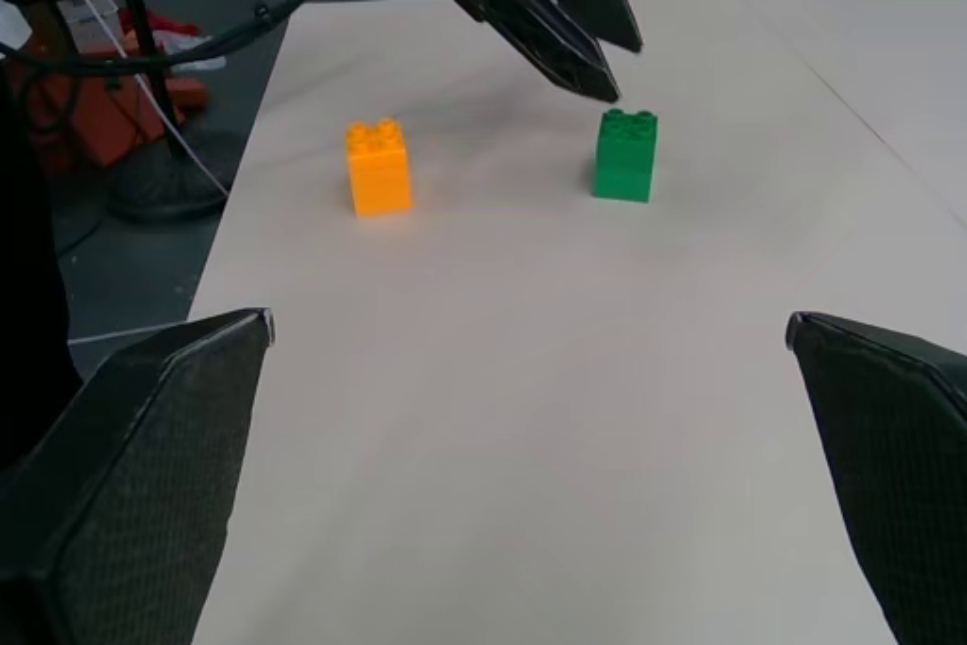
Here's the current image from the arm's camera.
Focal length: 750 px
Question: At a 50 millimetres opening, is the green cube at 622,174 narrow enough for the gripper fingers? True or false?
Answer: true

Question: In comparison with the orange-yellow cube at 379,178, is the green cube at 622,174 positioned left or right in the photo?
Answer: right

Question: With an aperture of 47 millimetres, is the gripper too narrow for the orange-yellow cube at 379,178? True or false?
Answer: false

